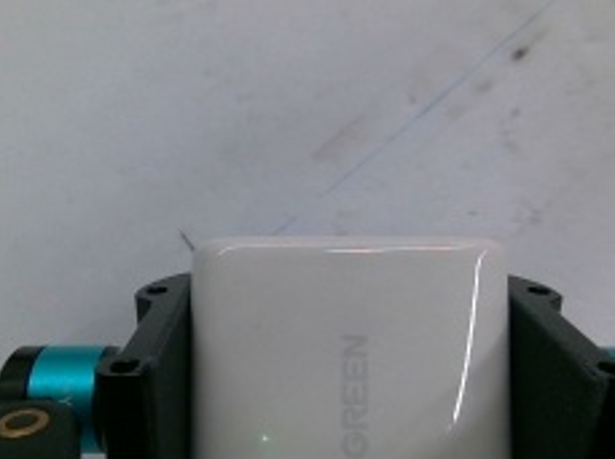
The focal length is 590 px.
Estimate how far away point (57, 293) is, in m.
0.131
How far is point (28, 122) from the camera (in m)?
0.137
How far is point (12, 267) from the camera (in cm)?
13.1
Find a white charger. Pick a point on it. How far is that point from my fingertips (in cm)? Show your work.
Where the fingertips would meet: at (340, 350), depth ≈ 11.4 cm
White charger: at (350, 454), depth ≈ 8.5 cm
Ahead = object depth - fingertip depth = 8.5 - 11.4 = -2.9 cm
Right of the fingertips ≈ -0.1 cm
Down from the fingertips ≈ 1.3 cm
Total distance = sqrt(ahead^2 + right^2 + down^2) = sqrt((-2.9)^2 + (-0.1)^2 + 1.3^2) = 3.2 cm
